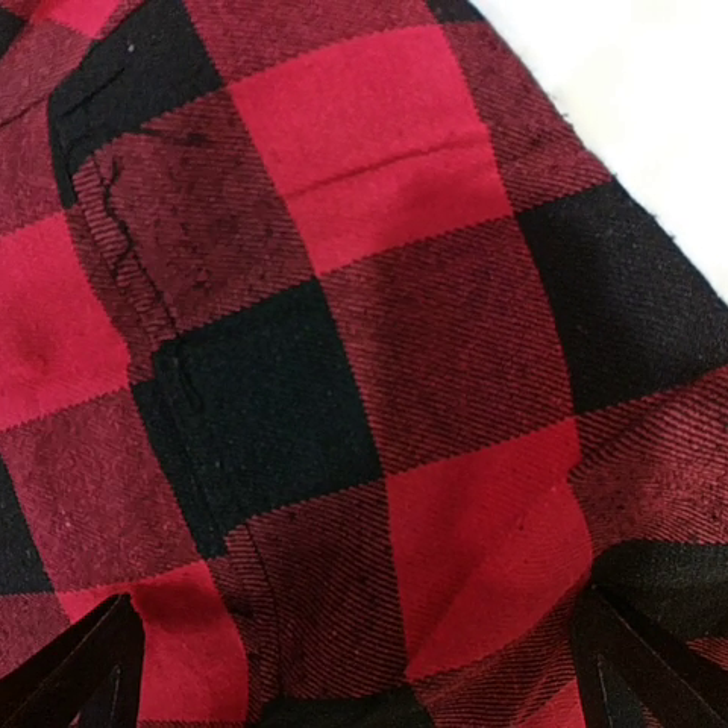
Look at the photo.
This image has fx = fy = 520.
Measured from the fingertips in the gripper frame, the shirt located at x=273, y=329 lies 1.5 centimetres left, 5.4 centimetres up and 2.1 centimetres forward.
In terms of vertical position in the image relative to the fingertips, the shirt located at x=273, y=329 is further up.
